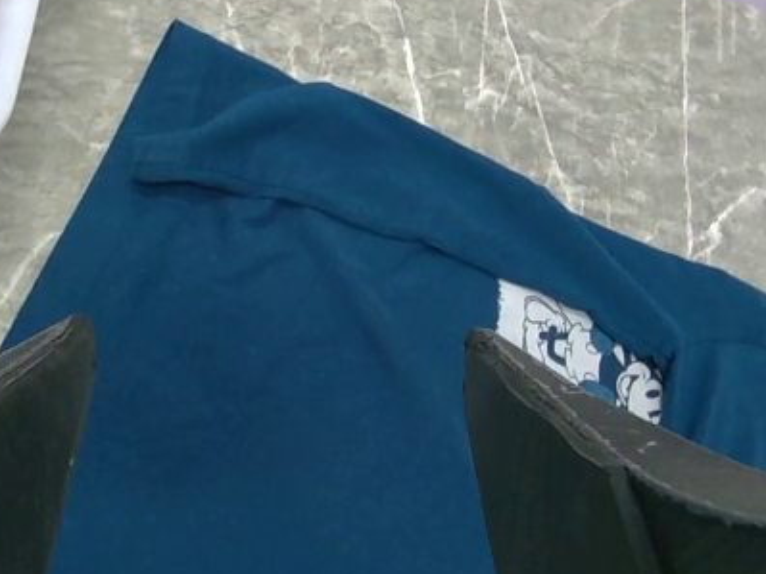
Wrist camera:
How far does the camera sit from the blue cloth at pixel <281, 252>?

42.3 cm

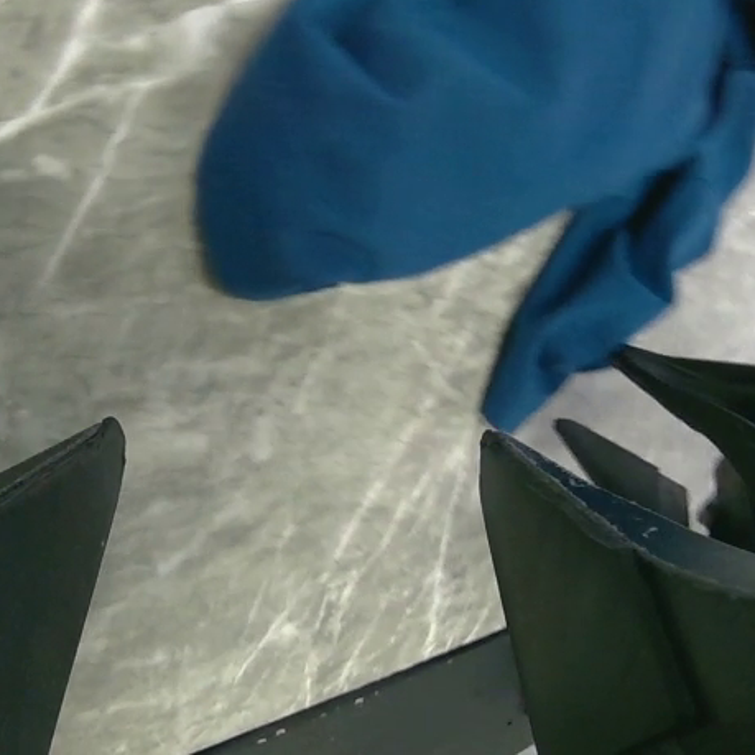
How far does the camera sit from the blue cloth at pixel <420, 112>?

16.6 cm

